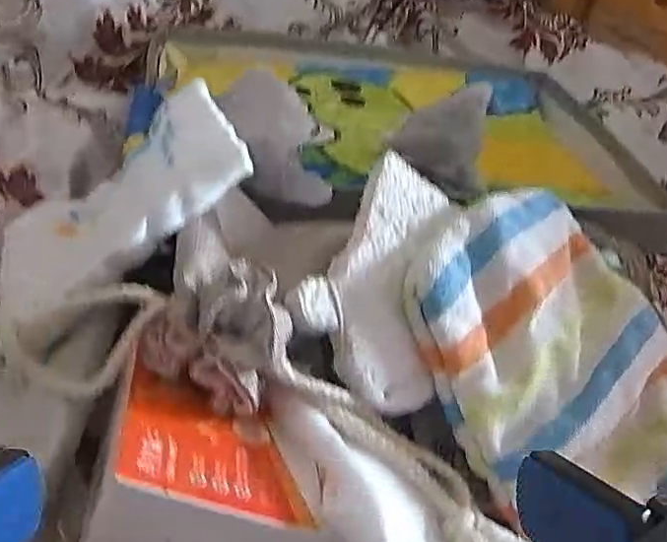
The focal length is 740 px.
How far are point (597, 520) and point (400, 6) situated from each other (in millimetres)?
750

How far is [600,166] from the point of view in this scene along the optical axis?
557 millimetres

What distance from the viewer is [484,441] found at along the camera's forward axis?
0.247 meters

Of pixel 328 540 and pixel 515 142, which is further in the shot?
pixel 515 142

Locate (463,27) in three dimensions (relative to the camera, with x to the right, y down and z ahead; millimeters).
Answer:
(148, -272, 786)

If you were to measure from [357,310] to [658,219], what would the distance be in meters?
0.301

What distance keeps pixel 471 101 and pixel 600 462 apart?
25.1cm

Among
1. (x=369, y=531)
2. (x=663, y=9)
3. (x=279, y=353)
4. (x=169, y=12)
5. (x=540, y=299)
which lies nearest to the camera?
(x=369, y=531)

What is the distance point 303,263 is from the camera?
0.968ft

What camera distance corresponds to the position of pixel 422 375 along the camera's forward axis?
0.828 feet

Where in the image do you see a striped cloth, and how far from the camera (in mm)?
(548, 340), 269 mm

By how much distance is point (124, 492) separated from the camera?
190 millimetres

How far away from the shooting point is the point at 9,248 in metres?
0.292

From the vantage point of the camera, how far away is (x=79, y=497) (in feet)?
0.727

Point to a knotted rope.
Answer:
(213, 330)

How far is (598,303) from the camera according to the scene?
300mm

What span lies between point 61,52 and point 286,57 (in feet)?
0.620

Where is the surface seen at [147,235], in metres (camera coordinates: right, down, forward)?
(-0.064, -0.013, 0.250)

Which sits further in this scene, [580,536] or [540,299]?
[540,299]

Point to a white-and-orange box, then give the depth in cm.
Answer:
(213, 488), 20.1 cm

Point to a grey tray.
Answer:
[617, 177]
